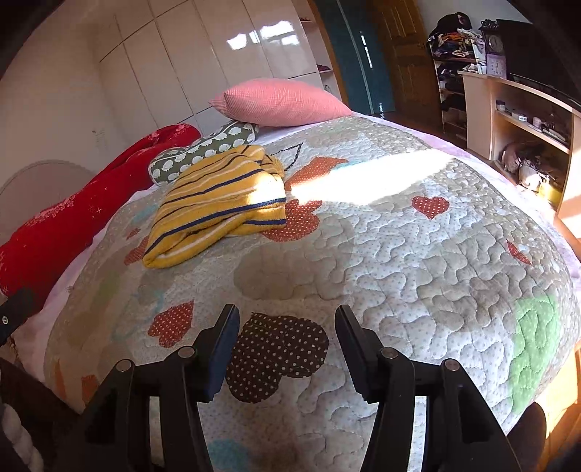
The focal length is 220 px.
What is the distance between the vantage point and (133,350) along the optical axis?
177mm

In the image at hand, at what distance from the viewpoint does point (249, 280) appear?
0.211 m

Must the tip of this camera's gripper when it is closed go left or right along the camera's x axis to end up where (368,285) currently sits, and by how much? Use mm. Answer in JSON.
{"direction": "right", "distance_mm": 62}

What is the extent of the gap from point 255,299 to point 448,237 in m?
0.188

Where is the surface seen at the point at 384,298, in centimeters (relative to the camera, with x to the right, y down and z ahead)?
(7.2, 3.5, 15.0)

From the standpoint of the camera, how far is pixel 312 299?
173mm

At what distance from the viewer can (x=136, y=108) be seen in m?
1.595

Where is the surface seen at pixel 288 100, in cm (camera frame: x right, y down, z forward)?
(0.7, -43.6, 54.6)

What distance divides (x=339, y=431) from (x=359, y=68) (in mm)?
3396

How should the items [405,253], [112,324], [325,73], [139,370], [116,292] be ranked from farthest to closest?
1. [325,73]
2. [116,292]
3. [112,324]
4. [405,253]
5. [139,370]

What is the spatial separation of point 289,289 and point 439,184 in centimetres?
23.0

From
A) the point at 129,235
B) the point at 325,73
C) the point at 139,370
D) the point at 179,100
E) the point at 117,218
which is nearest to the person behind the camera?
the point at 139,370

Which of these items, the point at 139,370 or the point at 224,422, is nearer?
the point at 139,370

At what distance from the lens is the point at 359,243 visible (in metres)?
0.204

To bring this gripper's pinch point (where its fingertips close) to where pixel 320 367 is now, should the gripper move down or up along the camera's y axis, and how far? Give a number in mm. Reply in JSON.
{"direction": "down", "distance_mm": 39}

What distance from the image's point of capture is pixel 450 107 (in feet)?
4.282

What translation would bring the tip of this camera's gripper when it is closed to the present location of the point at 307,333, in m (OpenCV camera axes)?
(0.014, 0.021, 0.019)

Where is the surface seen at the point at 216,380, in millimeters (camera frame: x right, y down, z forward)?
(-26, 48, 70)

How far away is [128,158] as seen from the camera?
40.58 inches

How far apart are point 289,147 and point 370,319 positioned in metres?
0.416

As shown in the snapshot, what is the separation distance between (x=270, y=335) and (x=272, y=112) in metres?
0.619

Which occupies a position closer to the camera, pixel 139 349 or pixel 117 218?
pixel 139 349

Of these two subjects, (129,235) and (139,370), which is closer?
(139,370)

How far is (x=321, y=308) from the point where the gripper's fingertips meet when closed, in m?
0.042

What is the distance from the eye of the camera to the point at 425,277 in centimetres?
15.0

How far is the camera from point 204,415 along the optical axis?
0.124 m

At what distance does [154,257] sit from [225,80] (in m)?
2.132
